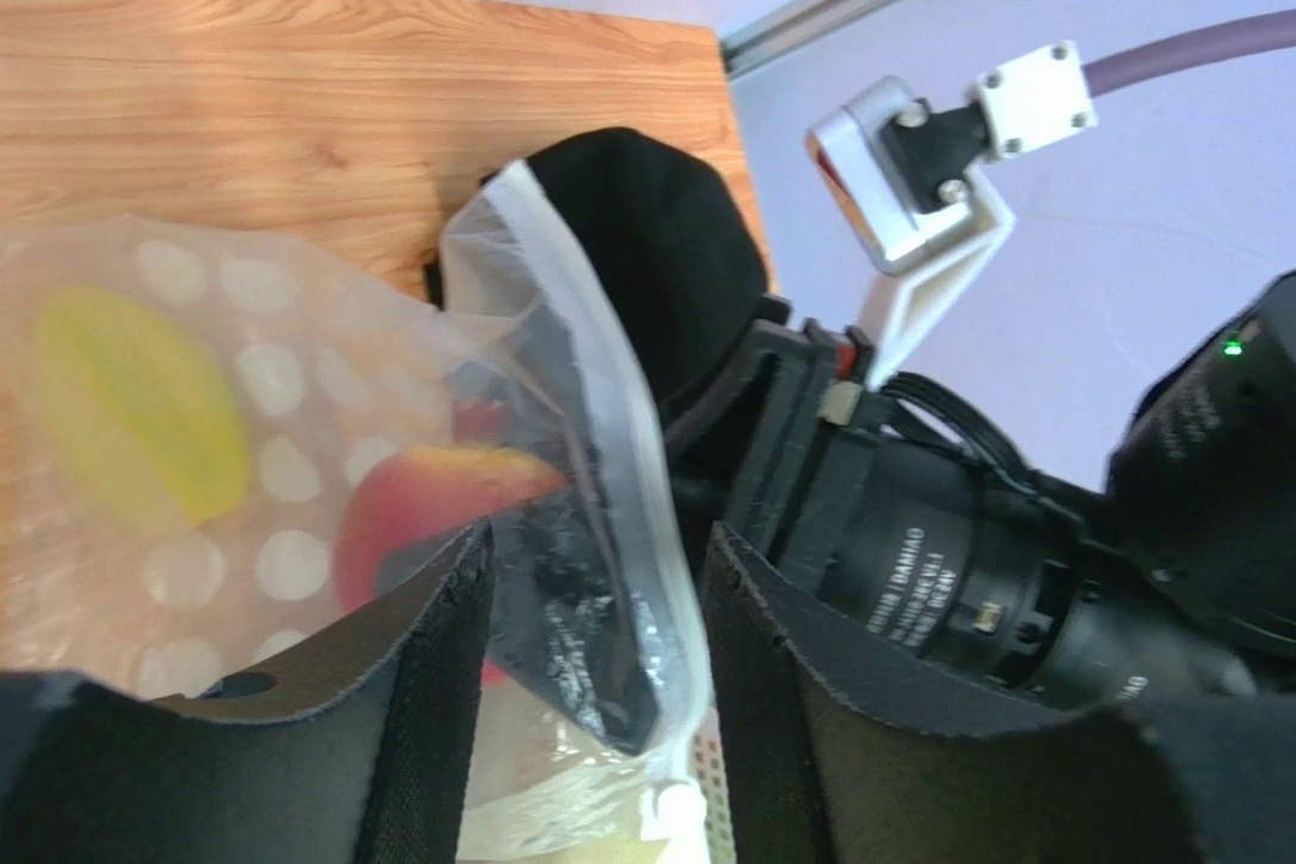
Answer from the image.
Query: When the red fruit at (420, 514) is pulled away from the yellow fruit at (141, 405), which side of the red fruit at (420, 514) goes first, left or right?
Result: Right.
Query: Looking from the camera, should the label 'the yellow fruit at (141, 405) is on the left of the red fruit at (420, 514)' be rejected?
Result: No.
